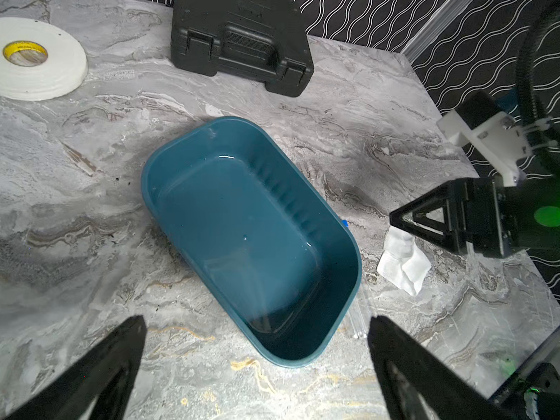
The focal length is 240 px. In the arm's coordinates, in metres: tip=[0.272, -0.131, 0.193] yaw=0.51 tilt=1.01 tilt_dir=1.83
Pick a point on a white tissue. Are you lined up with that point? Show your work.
White tissue: at (403, 266)
Spot straight below the gripper: (195, 333)
Error right in the picture ≈ 0.315 m
Error up in the picture ≈ 0.090 m
Picture right, in the arm's axes = (cos(yaw), sin(yaw)) = (cos(0.51), sin(0.51)) = (0.873, 0.488)
Picture up, in the arm's axes = (-sin(yaw), cos(yaw)) = (-0.488, 0.873)
Move = error right × picture right + error up × picture up = 0.315 × (0.873, 0.488) + 0.090 × (-0.488, 0.873) = (0.231, 0.232) m
New position = tip + move = (0.272, -0.131) + (0.231, 0.232) = (0.503, 0.101) m
Length of the move = √(0.231² + 0.232²) = 0.327 m
Lined up (within 0.02 m)? 0.327 ≥ 0.02, so no
